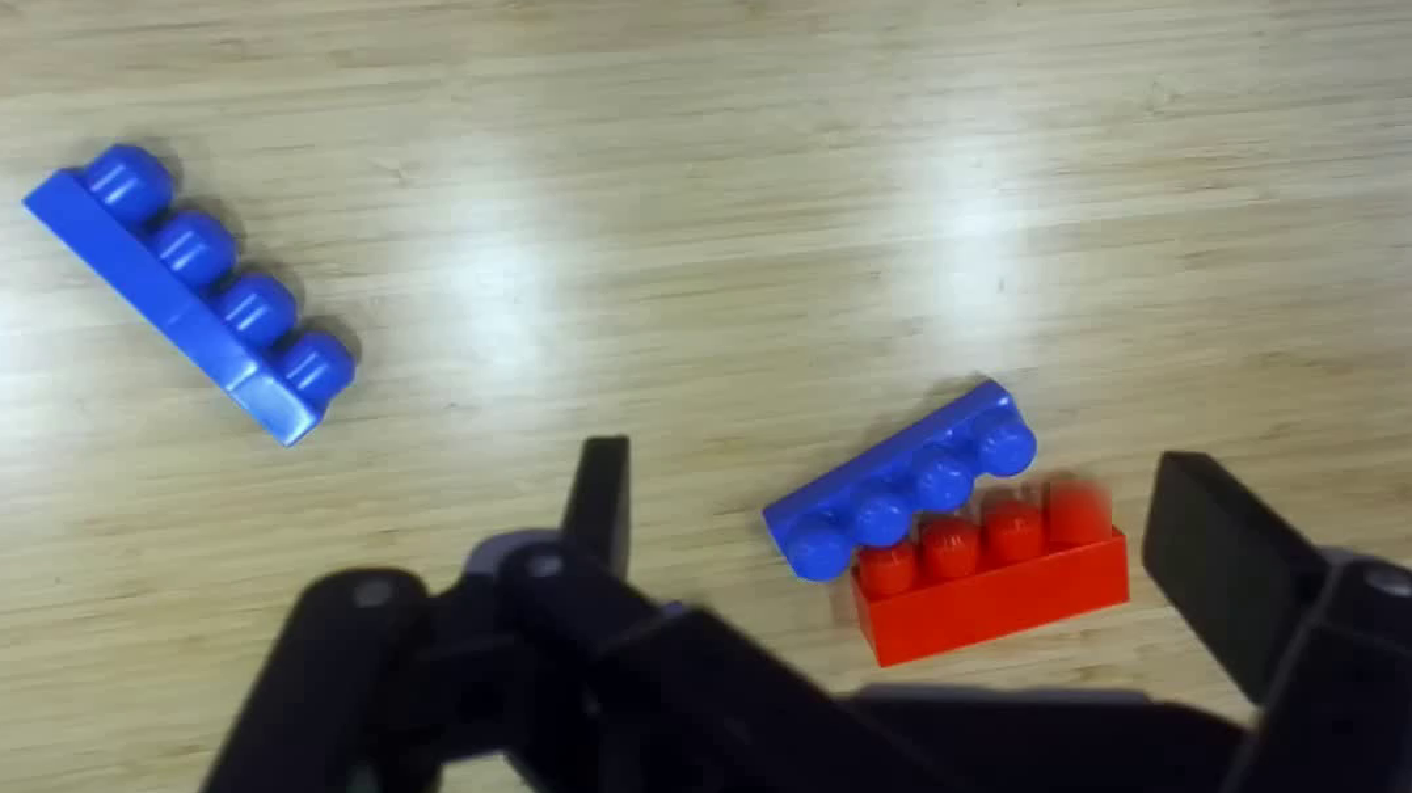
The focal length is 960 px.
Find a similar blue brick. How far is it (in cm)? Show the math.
Position in the image: (167, 262)
Endpoints: (156, 326), (234, 243)
Apparent span = √((234 - 156)² + (326 - 243)²) = 114 px
Physical span ≈ 4.1 cm
Depth = focal length · physical span / apparent span = 960 · 4.1 / 114 = 34.5 cm
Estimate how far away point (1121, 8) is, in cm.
40.9
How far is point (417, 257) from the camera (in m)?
0.398
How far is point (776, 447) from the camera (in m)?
0.452
